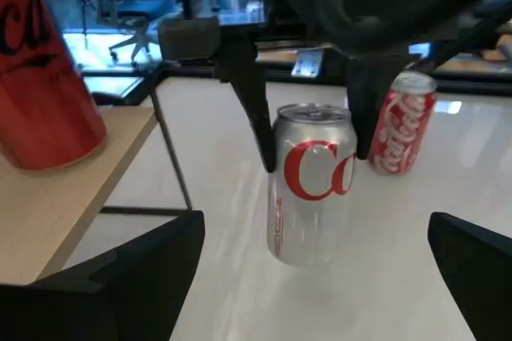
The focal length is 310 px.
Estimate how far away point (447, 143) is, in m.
0.468
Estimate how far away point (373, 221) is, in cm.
35.8
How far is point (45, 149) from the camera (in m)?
0.192
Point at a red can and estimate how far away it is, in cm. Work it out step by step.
Pixel: (404, 123)
Edges: (384, 173), (419, 73)
Size in pixels = √((419 − 384)² + (173 − 73)²) = 106 px
Actual size ≈ 13.0 cm
Distance = focal length × actual size ÷ size in pixels = 310 × 13.0 ÷ 106 = 38.0 cm
